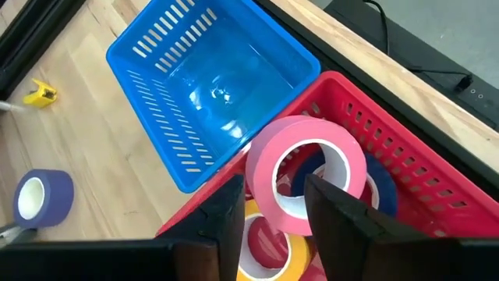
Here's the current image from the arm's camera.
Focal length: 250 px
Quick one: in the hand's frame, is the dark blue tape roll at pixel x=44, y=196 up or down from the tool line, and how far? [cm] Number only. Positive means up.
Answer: -9.1
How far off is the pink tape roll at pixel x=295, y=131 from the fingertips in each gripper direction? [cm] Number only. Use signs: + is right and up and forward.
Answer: +0.9, +1.7, +2.0
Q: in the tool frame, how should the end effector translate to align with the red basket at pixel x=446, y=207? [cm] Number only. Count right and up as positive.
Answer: +8.9, -2.2
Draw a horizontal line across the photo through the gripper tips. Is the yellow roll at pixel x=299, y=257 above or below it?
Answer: below
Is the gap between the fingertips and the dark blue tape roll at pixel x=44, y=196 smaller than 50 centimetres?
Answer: yep
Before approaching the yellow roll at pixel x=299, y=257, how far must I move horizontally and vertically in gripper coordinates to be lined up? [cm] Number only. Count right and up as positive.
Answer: +1.7, -6.6
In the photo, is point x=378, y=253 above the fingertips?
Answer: nope
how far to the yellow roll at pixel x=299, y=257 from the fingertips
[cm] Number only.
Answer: 7.2
